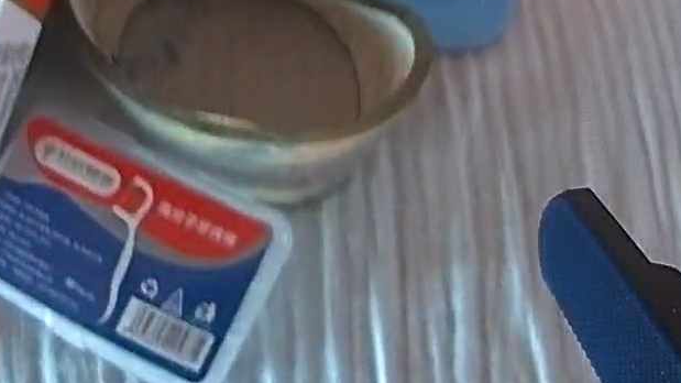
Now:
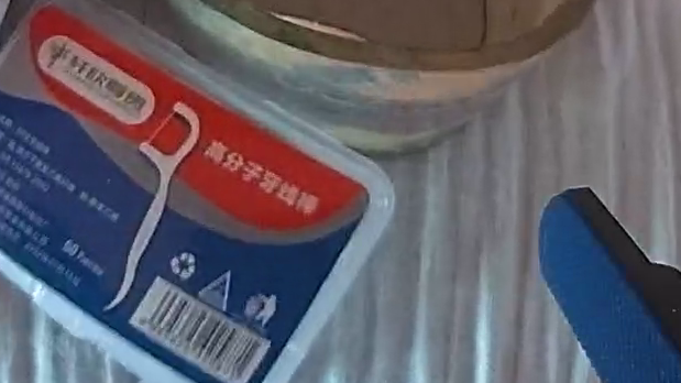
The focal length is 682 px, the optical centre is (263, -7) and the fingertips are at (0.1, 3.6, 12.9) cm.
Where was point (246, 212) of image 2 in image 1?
[189, 248]
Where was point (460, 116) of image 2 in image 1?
[341, 173]
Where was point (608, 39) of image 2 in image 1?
[456, 106]
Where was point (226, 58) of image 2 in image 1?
[166, 145]
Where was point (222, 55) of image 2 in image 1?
[164, 143]
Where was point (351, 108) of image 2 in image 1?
[257, 173]
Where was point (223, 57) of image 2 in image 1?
[165, 144]
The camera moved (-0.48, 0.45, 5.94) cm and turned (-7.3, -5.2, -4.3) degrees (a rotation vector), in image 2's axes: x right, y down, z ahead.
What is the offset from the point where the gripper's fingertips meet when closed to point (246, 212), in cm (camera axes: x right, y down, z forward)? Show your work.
Same point in image 1: (189, 248)
Lens distortion: too large to triangulate
Estimated depth ≈ 12.2 cm
Right of the camera ≈ -0.3 cm
Down from the camera ≈ 4.1 cm
From the fingertips = (right, down, depth) − fingertips = (-0.3, 4.1, 12.2) − (0.1, 3.6, 12.9) = (-0.4, 0.5, -0.7) cm
Is that point where the fingertips would close? yes
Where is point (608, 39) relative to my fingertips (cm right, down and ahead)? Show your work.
Same point in image 1: (456, 106)
Lens distortion: too large to triangulate
Estimated depth ≈ 15.7 cm
Right of the camera ≈ 8.8 cm
Down from the camera ≈ 1.2 cm
From the fingertips = (right, down, depth) − fingertips = (8.8, 1.2, 15.7) − (0.1, 3.6, 12.9) = (8.7, -2.4, 2.8) cm
Is that point where the fingertips would close? no
